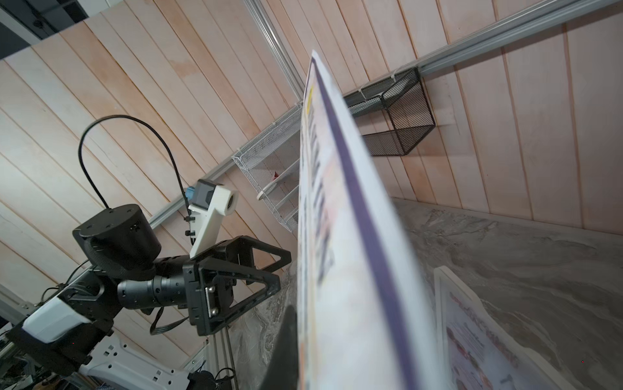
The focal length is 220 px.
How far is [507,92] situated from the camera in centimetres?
40.0

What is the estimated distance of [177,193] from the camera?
0.729m

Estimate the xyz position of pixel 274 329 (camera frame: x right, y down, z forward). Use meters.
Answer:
(-0.076, 0.389, 0.665)

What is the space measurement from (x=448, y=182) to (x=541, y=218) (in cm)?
19.0

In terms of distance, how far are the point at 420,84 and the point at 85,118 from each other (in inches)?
34.86

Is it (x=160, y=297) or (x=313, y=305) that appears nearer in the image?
(x=313, y=305)

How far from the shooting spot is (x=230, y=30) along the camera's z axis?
0.737 metres

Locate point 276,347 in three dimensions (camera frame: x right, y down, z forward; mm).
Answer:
(-7, 47, 70)

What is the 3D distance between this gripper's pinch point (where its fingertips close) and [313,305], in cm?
2.8

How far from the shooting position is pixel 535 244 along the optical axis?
0.427 m

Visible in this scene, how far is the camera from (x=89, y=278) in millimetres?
276

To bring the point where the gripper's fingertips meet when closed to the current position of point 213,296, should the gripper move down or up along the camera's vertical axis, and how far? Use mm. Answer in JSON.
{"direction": "down", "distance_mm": 53}

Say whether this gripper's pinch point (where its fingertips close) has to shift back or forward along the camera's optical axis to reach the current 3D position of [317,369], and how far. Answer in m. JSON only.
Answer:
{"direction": "back", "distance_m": 0.034}

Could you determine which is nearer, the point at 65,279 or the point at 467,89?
the point at 467,89

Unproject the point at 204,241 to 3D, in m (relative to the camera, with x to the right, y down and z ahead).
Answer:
(-0.113, 0.055, 0.262)

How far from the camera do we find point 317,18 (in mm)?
619

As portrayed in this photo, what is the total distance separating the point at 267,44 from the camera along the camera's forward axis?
30.98 inches

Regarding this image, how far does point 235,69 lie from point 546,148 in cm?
83.2

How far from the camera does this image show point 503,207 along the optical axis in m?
0.525

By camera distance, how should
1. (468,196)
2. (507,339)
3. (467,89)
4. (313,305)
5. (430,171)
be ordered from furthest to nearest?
(430,171) → (468,196) → (467,89) → (507,339) → (313,305)

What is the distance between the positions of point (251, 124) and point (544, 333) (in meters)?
0.839

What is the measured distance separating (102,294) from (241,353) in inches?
20.67

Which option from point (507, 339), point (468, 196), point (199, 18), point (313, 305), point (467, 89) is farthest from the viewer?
point (199, 18)

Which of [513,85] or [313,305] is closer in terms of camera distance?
[313,305]

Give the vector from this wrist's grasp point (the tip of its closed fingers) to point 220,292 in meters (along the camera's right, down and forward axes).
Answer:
(-0.085, 0.050, 0.139)

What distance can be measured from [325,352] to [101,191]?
2.759ft

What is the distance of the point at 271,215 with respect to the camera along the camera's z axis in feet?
2.843
